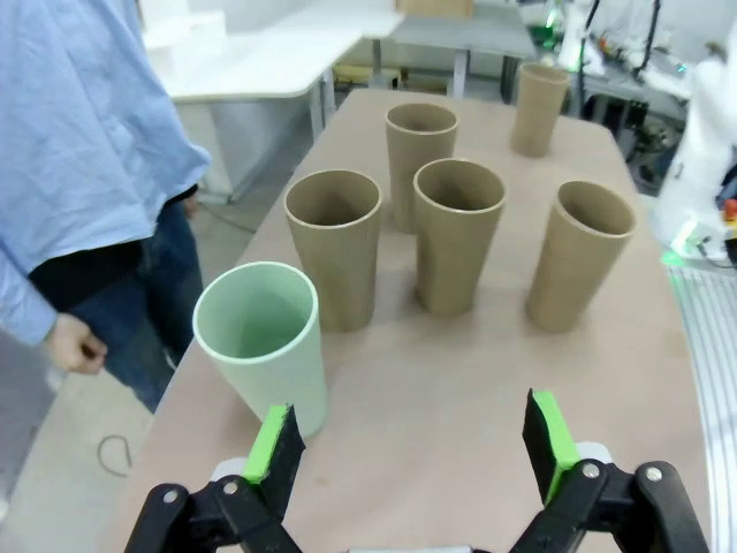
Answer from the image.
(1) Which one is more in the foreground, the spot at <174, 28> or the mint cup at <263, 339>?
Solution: The mint cup at <263, 339>.
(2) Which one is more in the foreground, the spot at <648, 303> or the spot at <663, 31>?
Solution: The spot at <648, 303>.
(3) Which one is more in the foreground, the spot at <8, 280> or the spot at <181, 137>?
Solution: The spot at <8, 280>.
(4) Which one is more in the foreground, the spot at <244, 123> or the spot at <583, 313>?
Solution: The spot at <583, 313>.
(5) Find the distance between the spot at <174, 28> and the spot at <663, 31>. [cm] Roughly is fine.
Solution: About 321 centimeters.
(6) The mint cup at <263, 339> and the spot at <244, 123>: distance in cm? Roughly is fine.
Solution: About 204 centimeters.
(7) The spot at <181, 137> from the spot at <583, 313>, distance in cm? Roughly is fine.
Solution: About 59 centimeters.
